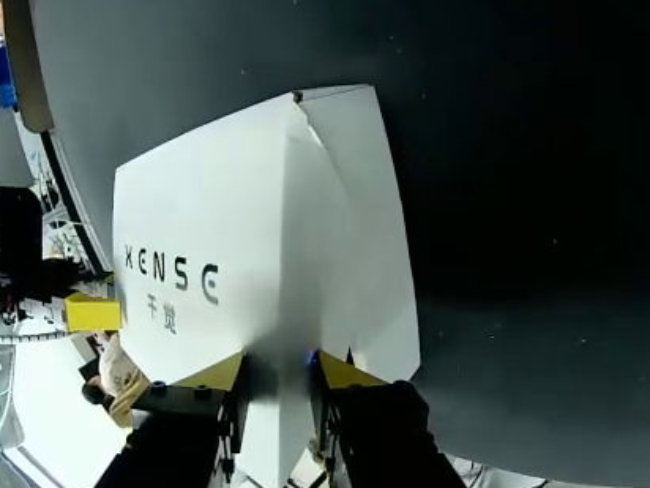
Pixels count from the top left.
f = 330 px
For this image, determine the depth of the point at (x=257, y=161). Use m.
Around 0.098 meters.

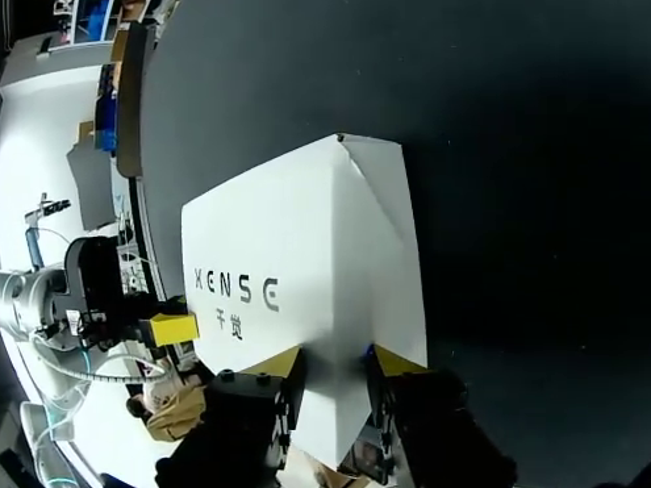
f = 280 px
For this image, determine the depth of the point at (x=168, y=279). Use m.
Around 0.555 meters.

